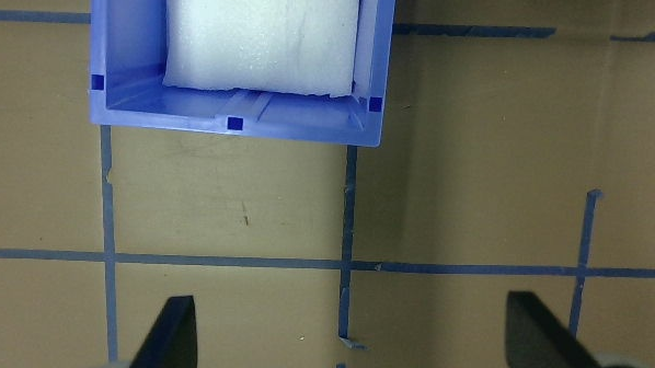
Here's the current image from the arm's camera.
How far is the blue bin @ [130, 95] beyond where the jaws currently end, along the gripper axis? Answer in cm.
~23.4 centimeters.

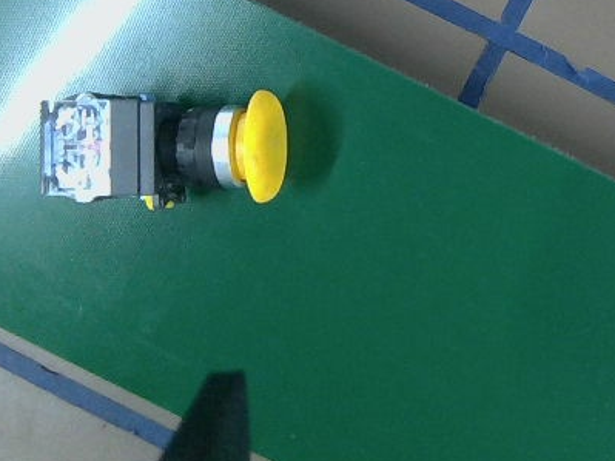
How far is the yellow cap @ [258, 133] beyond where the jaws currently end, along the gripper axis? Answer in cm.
~8.8 centimeters.

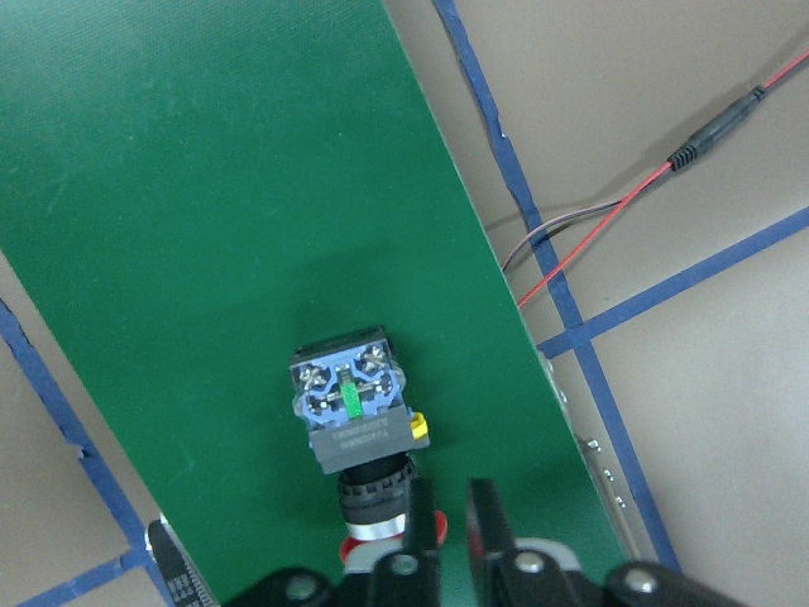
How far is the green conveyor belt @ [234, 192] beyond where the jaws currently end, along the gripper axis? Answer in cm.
~5.0 centimeters.

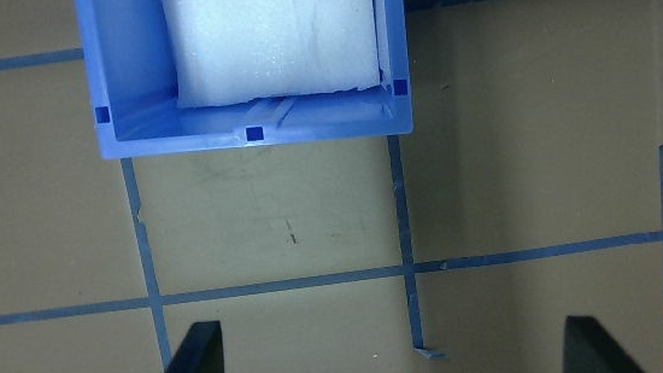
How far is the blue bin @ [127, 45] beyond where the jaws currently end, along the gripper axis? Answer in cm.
~23.8 centimeters.

